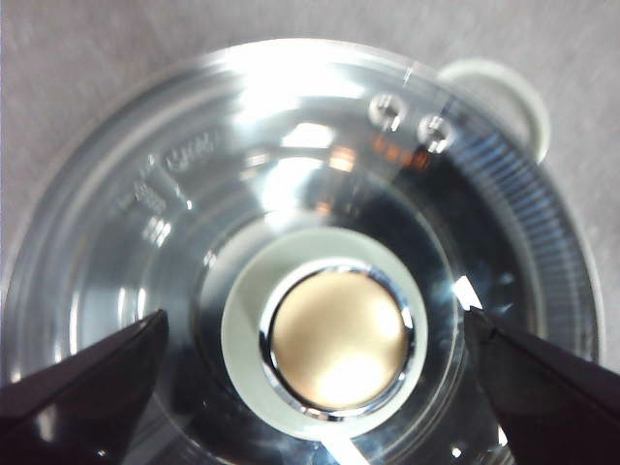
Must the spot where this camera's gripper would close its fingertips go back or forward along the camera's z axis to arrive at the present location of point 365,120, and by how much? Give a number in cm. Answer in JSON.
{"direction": "forward", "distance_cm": 7.6}

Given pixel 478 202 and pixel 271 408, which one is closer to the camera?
pixel 271 408

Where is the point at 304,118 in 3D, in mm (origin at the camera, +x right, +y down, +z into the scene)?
(-6, -55, 212)

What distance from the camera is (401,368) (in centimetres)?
12.7

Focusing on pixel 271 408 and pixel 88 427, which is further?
pixel 271 408

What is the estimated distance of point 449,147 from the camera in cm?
21.1

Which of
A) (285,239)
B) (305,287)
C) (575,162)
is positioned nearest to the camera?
(305,287)

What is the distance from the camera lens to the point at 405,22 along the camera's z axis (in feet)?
1.178

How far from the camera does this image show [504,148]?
205 millimetres

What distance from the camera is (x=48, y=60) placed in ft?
1.076

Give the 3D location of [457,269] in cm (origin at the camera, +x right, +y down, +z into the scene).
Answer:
(8.5, 2.2, 26.6)

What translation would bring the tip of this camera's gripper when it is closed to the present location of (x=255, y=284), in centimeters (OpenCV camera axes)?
(-2.1, -1.0, 1.5)

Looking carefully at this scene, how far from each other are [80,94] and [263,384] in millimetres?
287

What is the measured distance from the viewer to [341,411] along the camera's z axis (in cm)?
12.5

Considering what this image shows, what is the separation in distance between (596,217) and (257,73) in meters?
0.298

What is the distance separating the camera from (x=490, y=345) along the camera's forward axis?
11.8 cm

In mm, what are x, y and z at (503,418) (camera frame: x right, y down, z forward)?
(48, 48, 114)

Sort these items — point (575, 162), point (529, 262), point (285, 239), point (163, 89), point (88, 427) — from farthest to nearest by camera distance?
point (575, 162)
point (529, 262)
point (163, 89)
point (285, 239)
point (88, 427)

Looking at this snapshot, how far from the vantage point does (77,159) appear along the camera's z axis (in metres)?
0.179

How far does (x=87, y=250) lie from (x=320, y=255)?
0.367 ft

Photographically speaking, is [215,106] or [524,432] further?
[215,106]

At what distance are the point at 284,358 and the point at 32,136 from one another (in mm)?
295

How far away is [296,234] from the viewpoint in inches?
6.21

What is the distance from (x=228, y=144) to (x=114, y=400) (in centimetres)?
14.3

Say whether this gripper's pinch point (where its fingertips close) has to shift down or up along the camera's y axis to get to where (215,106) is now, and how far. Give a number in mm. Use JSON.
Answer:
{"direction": "up", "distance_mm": 83}

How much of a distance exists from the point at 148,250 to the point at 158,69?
17.0 centimetres

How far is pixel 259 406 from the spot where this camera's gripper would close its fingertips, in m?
0.036
